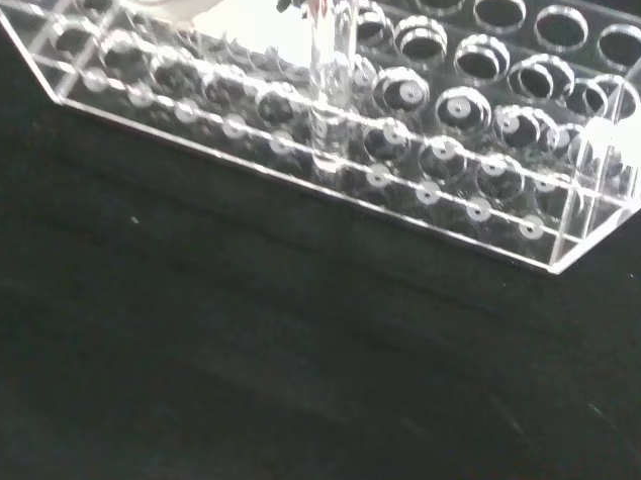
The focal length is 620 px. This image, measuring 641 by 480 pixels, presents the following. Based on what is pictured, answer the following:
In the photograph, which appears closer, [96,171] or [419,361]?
[419,361]

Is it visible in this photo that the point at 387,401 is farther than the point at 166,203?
No

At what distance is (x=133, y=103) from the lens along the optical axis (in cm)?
29.7

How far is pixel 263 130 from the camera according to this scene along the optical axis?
0.951ft

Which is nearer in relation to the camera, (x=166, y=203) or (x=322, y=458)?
(x=322, y=458)

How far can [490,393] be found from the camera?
0.25 m

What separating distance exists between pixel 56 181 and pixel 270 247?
102mm

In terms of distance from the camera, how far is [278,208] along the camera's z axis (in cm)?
28.0

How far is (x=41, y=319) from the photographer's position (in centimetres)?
25.8

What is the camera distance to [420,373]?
0.834 ft

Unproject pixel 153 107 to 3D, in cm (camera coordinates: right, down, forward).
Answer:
(-8.0, -6.3, 29.6)

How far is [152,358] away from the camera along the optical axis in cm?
25.3

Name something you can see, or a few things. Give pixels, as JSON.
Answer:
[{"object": "thin clear glass test tube", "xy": [331, 73]}]

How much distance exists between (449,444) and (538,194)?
0.379 ft

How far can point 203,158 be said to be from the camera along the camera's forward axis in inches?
11.37

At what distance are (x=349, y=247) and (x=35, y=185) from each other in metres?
0.14

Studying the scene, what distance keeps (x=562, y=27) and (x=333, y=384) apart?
171 mm

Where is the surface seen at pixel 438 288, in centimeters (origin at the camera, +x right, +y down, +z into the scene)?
(5.1, 2.1, 26.8)
